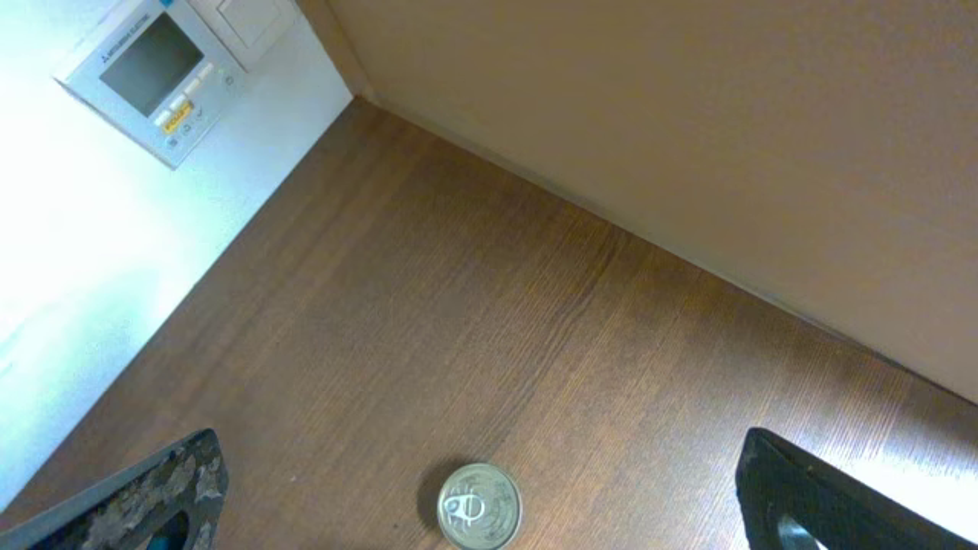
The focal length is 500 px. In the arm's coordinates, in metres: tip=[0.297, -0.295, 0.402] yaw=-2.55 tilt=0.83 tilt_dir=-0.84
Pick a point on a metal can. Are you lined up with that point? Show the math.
Metal can: at (480, 503)
Going straight down, the gripper lands at: (548, 473)
Offset right in the image ≈ -0.061 m
Offset up in the image ≈ -0.026 m
Image right, in the arm's axes = (cos(yaw), sin(yaw)) = (cos(-2.55), sin(-2.55)) = (-0.830, -0.558)
Image up, in the arm's axes = (-sin(yaw), cos(yaw)) = (0.558, -0.830)
Move = offset right × image right + offset up × image up = -0.061 × (-0.830, -0.558) + (-0.026) × (0.558, -0.830) = (0.036, 0.056) m
Target = tip + move = (0.297, -0.295) + (0.036, 0.056) = (0.333, -0.239) m
Length of the move = √(0.036² + 0.056²) = 0.067 m
Lined up (within 0.02 m)? 0.067 ≥ 0.02, so no
